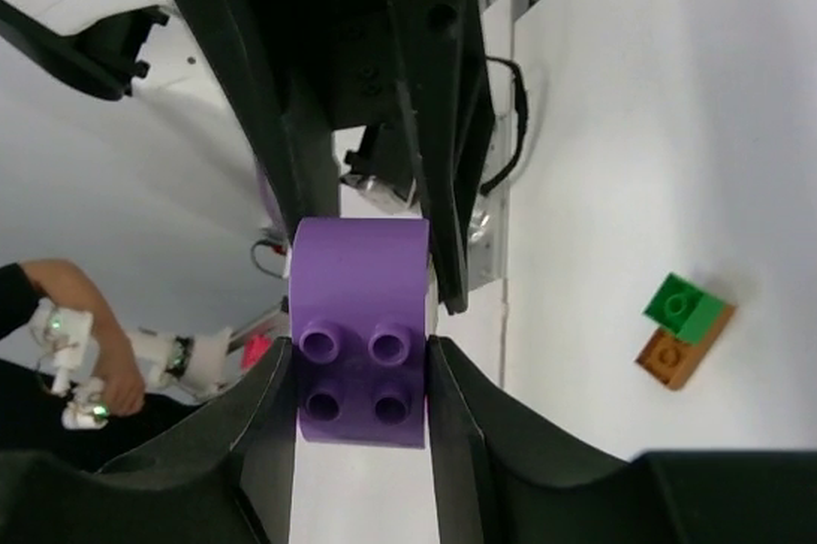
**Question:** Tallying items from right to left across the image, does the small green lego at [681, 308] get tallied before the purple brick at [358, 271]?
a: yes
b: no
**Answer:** a

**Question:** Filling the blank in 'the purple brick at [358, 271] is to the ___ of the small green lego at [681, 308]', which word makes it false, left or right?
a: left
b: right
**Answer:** b

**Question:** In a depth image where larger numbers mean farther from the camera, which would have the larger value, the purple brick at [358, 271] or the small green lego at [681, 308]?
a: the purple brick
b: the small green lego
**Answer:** b

